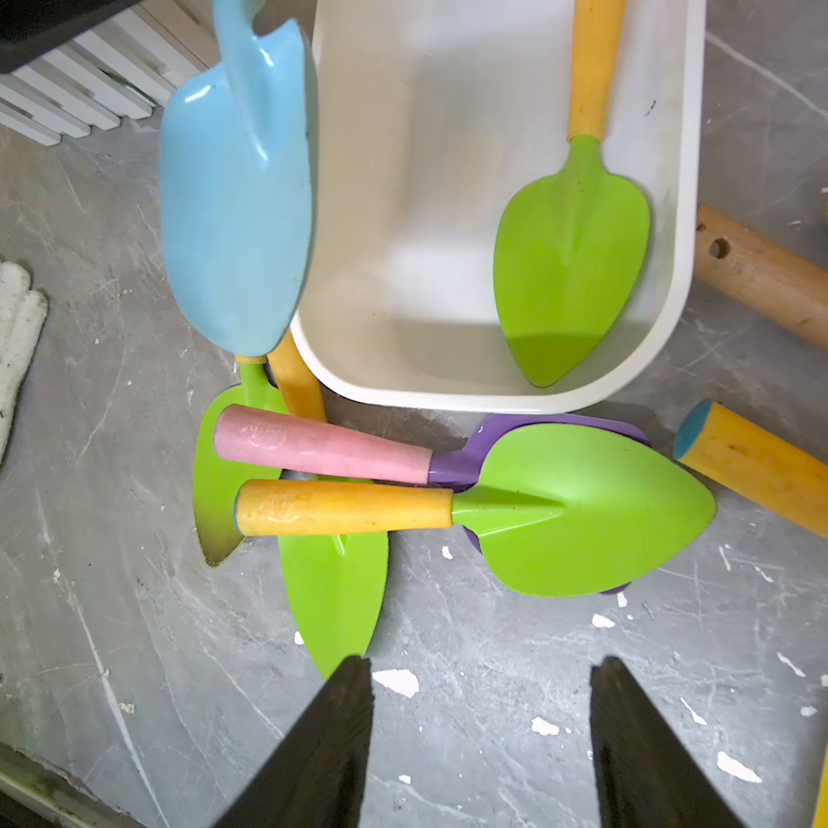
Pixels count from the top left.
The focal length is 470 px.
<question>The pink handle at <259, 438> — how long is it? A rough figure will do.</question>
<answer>Best guess, 101 millimetres.</answer>
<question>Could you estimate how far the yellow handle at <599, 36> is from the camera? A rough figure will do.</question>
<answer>I'd estimate 203 millimetres.</answer>
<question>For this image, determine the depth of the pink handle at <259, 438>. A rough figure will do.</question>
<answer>The camera is 219 millimetres from the pink handle at <259, 438>.</answer>
